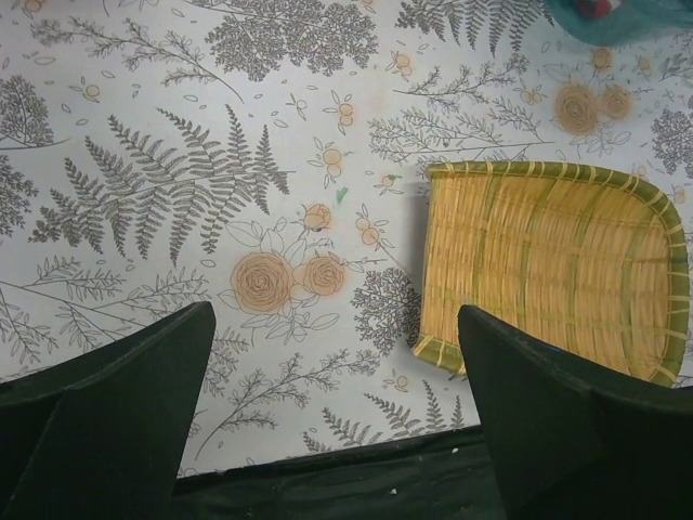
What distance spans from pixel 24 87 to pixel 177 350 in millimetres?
238

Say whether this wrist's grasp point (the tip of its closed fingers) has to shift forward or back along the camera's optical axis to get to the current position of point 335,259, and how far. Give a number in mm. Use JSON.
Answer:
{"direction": "forward", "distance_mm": 138}

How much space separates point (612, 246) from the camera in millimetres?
325

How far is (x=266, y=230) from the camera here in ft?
0.916

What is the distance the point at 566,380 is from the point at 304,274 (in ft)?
0.700

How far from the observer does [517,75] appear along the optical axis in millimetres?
335

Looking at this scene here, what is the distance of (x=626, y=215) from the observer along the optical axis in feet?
1.045

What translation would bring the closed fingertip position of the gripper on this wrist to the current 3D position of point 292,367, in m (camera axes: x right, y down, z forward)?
(-0.028, 0.049, 0.126)

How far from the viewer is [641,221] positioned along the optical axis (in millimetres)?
318

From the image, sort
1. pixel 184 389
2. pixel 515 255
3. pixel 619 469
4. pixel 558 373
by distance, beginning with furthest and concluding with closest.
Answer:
pixel 515 255 → pixel 184 389 → pixel 558 373 → pixel 619 469

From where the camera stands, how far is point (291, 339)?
0.277m

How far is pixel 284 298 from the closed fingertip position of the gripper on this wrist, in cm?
13.3

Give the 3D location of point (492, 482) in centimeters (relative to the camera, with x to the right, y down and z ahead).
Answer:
(11.0, 15.6, 30.1)

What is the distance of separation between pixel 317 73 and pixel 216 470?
10.66 inches

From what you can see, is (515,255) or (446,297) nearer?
(446,297)

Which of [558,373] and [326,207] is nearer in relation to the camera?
[558,373]

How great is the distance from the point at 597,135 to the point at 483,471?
281 millimetres

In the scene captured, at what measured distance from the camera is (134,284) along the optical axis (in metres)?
0.258

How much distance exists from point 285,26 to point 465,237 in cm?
19.3

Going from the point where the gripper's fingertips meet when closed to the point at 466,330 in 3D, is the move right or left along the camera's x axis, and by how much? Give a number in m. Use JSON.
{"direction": "right", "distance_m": 0.043}

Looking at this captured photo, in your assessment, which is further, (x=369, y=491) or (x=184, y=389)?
(x=369, y=491)

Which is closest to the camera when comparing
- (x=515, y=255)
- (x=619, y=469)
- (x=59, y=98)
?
(x=619, y=469)

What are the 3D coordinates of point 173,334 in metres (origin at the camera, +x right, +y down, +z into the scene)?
(-0.045, 0.019, 0.116)

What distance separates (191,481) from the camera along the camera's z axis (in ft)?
0.842

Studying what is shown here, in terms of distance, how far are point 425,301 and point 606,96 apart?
9.92 inches

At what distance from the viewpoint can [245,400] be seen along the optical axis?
10.49 inches

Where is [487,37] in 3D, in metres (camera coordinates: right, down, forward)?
(0.118, -0.179, 0.332)
